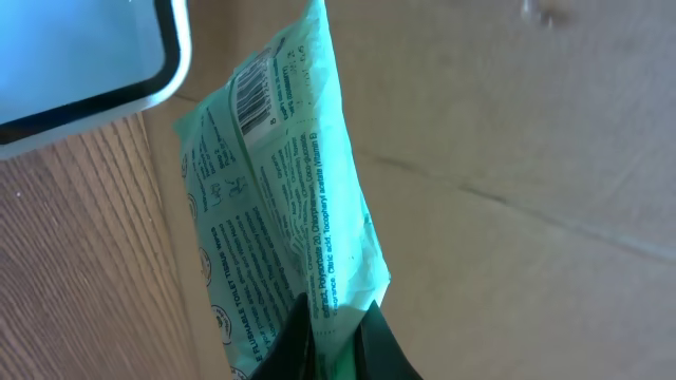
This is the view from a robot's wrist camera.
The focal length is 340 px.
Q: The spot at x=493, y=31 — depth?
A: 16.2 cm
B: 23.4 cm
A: A: 16.2 cm
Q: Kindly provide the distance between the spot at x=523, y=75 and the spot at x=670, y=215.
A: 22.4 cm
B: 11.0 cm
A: B: 11.0 cm
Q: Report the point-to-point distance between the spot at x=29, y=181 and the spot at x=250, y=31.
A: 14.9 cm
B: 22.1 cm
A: A: 14.9 cm
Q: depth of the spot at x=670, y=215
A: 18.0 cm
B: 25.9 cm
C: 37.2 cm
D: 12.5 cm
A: A: 18.0 cm
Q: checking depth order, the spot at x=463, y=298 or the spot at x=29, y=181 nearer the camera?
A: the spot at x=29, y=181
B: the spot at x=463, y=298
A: A: the spot at x=29, y=181
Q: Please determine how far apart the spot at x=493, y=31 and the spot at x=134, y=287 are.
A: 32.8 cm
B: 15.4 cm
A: A: 32.8 cm
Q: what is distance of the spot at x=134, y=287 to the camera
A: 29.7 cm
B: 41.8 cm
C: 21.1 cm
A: A: 29.7 cm
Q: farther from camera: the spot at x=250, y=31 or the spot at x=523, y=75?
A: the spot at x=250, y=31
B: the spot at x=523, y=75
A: A: the spot at x=250, y=31
